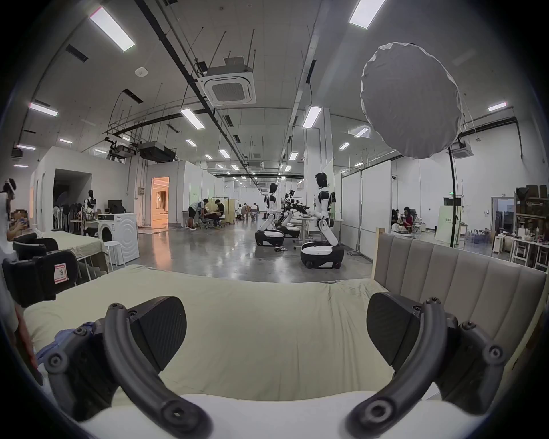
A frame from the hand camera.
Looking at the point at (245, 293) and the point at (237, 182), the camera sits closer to the point at (245, 293).
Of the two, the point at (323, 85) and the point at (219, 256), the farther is the point at (323, 85).
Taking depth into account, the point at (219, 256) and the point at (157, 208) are 20 feet apart.
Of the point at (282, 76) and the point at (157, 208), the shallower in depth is the point at (282, 76).
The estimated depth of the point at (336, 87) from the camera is 14 feet.
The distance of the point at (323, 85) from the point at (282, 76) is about 5 feet.
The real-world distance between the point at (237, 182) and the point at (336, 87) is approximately 21 feet.
